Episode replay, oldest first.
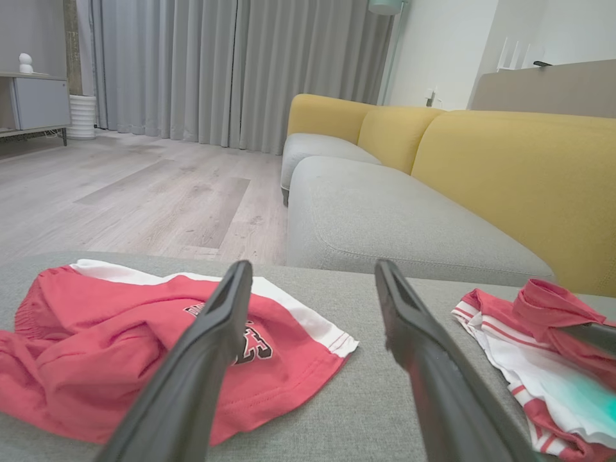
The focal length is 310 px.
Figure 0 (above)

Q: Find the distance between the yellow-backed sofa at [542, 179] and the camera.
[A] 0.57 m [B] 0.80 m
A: [B] 0.80 m
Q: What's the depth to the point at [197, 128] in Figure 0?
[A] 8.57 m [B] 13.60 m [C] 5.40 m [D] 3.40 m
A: [D] 3.40 m
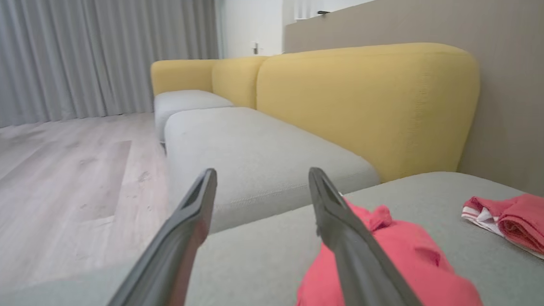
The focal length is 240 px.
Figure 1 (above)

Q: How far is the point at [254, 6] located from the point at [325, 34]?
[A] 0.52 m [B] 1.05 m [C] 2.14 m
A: [B] 1.05 m
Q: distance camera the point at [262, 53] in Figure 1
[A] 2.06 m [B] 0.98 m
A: [A] 2.06 m
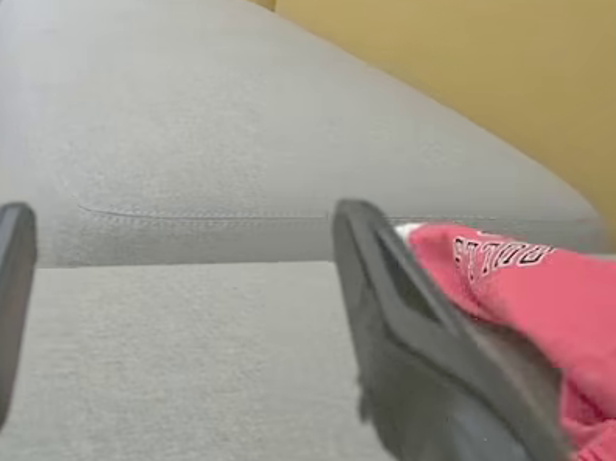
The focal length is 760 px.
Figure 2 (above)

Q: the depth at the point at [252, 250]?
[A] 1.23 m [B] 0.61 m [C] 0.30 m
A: [B] 0.61 m
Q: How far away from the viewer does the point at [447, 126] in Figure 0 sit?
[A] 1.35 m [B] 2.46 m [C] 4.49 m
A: [A] 1.35 m
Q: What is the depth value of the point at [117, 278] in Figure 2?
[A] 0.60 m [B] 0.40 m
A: [B] 0.40 m
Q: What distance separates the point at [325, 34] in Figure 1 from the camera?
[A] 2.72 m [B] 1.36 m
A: [B] 1.36 m
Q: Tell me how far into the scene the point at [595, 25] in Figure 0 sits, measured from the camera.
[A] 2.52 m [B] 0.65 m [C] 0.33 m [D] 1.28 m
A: [D] 1.28 m
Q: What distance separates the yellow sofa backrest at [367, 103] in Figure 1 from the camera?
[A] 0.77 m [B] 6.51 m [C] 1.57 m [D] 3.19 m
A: [A] 0.77 m
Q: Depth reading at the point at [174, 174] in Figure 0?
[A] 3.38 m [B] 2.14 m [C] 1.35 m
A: [B] 2.14 m
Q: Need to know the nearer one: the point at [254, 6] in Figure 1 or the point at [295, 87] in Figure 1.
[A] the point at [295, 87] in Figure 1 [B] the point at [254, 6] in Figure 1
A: [A] the point at [295, 87] in Figure 1
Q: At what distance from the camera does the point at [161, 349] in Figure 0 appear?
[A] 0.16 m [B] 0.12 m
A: [A] 0.16 m
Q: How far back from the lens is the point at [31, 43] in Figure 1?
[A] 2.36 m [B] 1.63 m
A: [A] 2.36 m
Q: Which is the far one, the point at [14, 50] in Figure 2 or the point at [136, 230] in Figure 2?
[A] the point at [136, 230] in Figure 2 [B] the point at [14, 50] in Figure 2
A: [B] the point at [14, 50] in Figure 2
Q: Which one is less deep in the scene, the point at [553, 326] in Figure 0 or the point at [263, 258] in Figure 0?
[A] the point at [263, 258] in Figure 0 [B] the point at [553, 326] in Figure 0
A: [B] the point at [553, 326] in Figure 0
